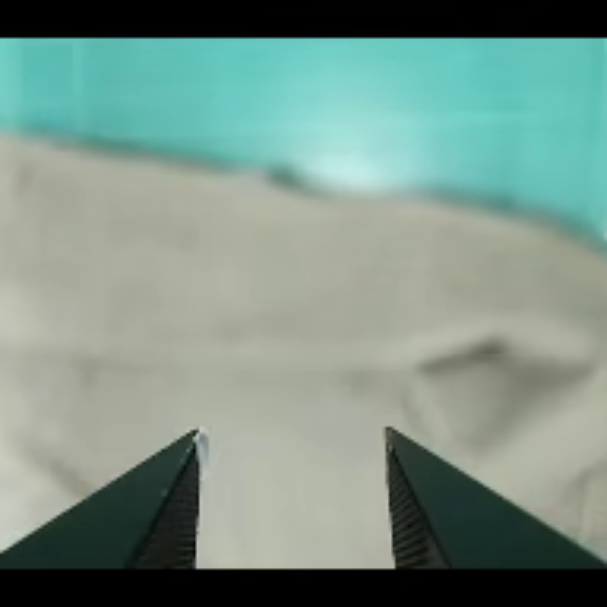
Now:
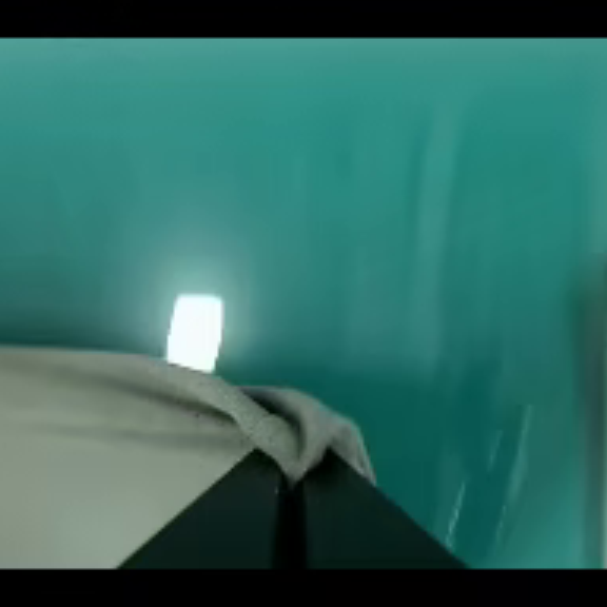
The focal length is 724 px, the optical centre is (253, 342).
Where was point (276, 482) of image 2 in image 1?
on the gripper
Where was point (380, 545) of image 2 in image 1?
on the gripper
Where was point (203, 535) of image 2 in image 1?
on the gripper
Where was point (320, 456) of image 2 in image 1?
on the gripper
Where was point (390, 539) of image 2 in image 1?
on the gripper
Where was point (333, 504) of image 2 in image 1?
on the gripper
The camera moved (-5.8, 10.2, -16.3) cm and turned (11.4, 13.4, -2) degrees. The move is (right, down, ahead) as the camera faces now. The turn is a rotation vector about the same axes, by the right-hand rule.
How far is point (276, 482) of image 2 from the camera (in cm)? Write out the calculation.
In image 1: it moves with the camera, so can't triangulate
Depth by eye ≈ 13.5 cm
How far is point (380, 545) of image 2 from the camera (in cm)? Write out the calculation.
In image 1: it moves with the camera, so can't triangulate
Depth by eye ≈ 11.1 cm
